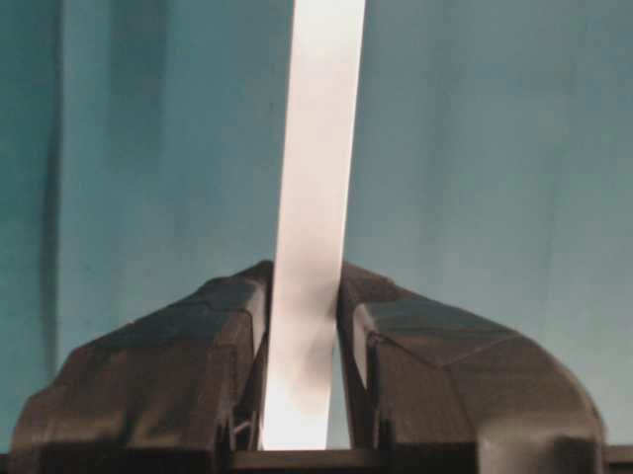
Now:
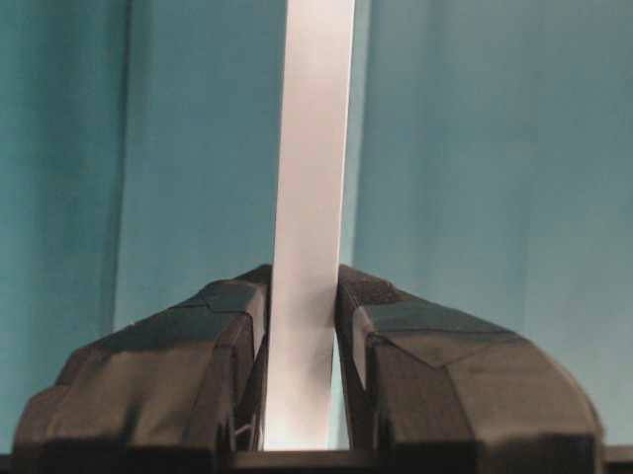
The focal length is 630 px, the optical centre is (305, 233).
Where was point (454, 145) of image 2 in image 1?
[469, 95]
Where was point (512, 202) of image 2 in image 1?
[538, 167]
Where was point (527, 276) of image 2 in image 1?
[552, 255]
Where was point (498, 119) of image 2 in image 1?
[525, 64]
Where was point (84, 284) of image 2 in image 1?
[17, 263]
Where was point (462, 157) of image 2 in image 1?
[479, 110]
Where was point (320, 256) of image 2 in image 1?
moved
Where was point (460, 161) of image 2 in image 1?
[476, 115]
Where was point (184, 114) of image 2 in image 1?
[136, 52]
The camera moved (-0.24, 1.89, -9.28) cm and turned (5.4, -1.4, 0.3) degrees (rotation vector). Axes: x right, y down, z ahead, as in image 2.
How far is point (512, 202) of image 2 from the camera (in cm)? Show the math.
Same point in image 1: (538, 167)
Lens distortion: small
Without the rotation = (538, 167) rotated by (-5.4, 1.4, -0.3) degrees = (554, 225)
Shift in x = 554 - 512 = 42 px
Pixels from centre = 554 - 305 = 249 px
Depth = (focal length * move right - pixels from centre * move ahead) / shift = (630 * (-0.24) - 249 * (-9.28)) / 42 = (-151.2 - (-2310.72)) / 42 = 2159.52 / 42 = 51.4 cm
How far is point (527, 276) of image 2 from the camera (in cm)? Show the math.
Same point in image 1: (552, 255)
Lens distortion: small
Without the rotation = (552, 255) rotated by (-5.4, 1.4, -0.3) degrees = (572, 314)
Shift in x = 572 - 527 = 45 px
Pixels from centre = 572 - 305 = 267 px
Depth = (focal length * move right - pixels from centre * move ahead) / shift = (630 * (-0.24) - 267 * (-9.28)) / 45 = (-151.2 - (-2477.76)) / 45 = 2326.56 / 45 = 51.7 cm
